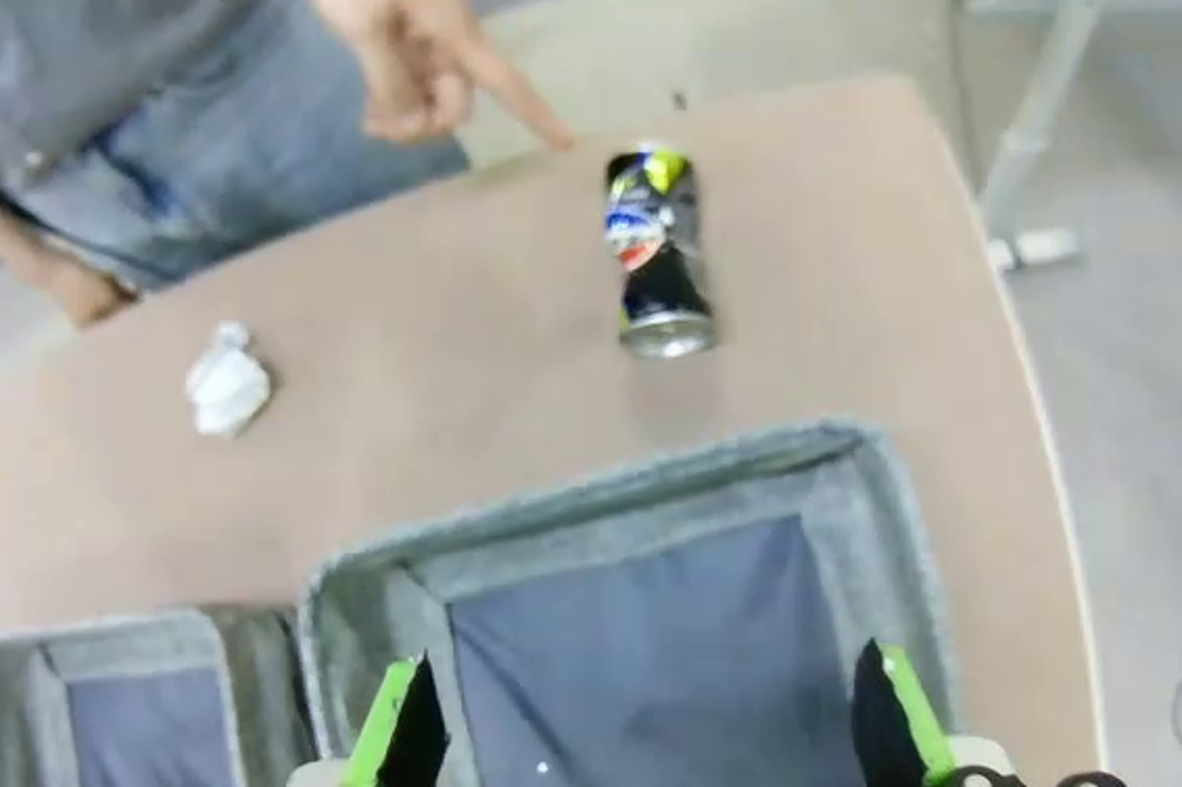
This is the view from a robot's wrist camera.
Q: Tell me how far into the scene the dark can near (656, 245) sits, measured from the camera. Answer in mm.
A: 384
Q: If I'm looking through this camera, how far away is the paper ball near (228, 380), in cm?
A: 44.7
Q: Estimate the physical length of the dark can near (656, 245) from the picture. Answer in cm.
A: 11.8
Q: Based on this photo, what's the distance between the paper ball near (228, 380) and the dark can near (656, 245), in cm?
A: 27.5
